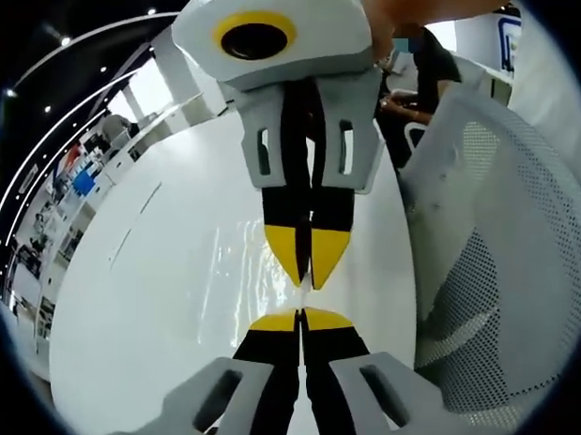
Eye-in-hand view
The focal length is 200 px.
What's the length of the vector from the point at column 269, row 187 to the point at column 408, row 330? Report lengths in inches. Digits only.

6.8

How far from the point at column 147, row 266 is the point at column 204, row 102? Report lengths in inches. Digits only.

156.4

Where along the depth axis is the point at column 408, row 330, counting from the camera? Report lengths in inches. Digits only.

5.4

So is the point at column 269, row 187 further from the camera than 3.5 inches, would you say? Write 1 for yes and 0 for no.

1

The point at column 363, row 277 or the point at column 204, row 102: which one is farther away from the camera?

point at column 204, row 102

Give me the depth of the point at column 147, row 266. Report lengths in inches. Digits only.

11.2

What distance separates the point at column 214, row 315 from the point at column 358, row 187? Report lengths in inches. Digits only.

8.2

Say the depth of the point at column 214, row 315. Report lengths in inches. Digits only.

7.9

